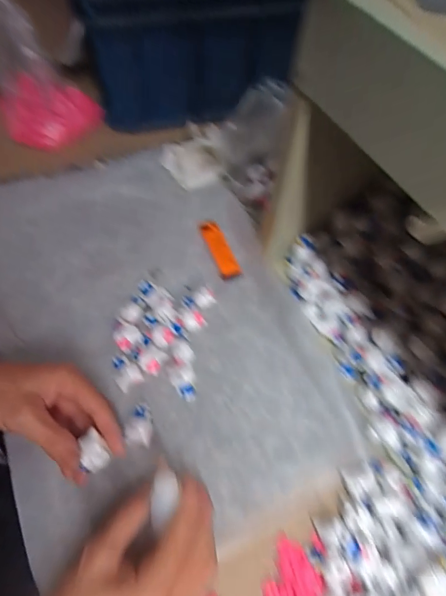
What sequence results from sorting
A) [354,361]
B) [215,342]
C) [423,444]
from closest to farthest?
[423,444]
[354,361]
[215,342]

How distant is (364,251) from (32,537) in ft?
1.270

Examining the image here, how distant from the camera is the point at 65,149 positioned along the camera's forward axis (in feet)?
1.652

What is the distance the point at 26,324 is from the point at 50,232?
4.76 inches

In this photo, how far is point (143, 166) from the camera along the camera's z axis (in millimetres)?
504

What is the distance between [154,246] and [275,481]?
281 millimetres

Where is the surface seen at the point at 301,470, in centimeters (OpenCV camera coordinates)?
(7.0, 15.5, 33.3)

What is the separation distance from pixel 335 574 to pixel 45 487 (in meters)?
0.239

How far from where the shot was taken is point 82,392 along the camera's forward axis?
0.294 meters

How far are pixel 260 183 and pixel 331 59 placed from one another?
28.3 centimetres

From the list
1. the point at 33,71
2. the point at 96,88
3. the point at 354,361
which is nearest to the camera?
the point at 354,361

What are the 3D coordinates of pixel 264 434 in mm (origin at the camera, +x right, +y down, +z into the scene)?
(39, 127, 346)

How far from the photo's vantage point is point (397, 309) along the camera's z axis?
356 millimetres

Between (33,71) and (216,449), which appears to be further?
(33,71)

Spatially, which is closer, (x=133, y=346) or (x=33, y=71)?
(x=133, y=346)

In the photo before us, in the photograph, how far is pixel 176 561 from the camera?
0.243m

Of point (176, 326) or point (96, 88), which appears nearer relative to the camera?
point (176, 326)

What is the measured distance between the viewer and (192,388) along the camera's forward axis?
14.16 inches

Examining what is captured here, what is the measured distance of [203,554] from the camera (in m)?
0.261

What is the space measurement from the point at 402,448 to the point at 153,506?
0.717ft

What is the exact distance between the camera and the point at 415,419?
31.7 cm

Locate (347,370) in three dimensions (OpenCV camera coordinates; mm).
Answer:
(122, 71, 365)

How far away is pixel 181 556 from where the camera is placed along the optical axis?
246 mm
